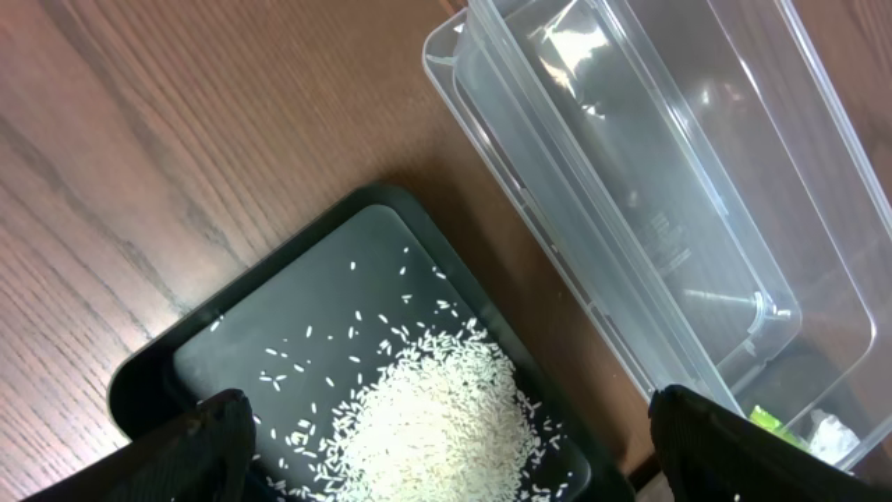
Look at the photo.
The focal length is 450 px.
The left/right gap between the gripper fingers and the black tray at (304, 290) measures 89 millimetres to the left.
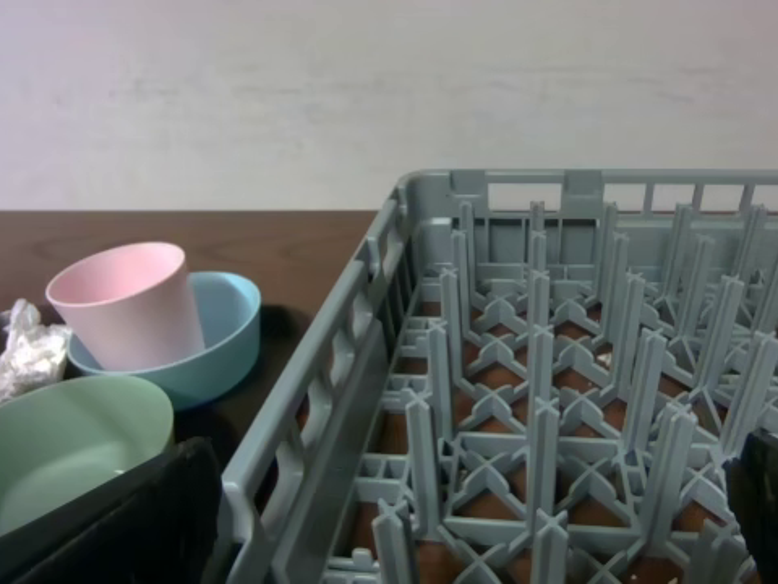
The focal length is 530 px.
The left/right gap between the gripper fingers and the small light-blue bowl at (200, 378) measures 171 millimetres to the left.
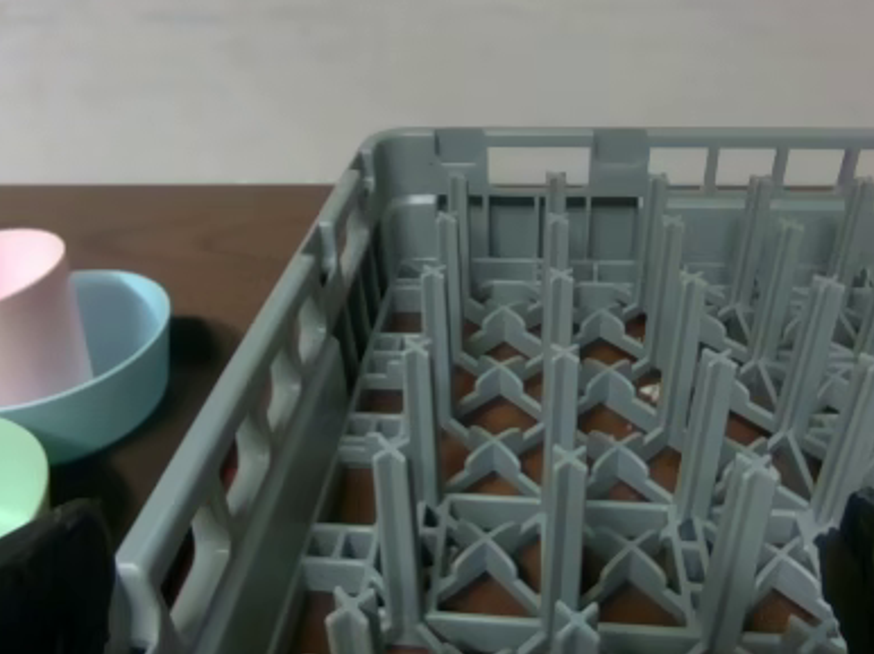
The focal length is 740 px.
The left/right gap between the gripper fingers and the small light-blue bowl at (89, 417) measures 170 millimetres to the left.
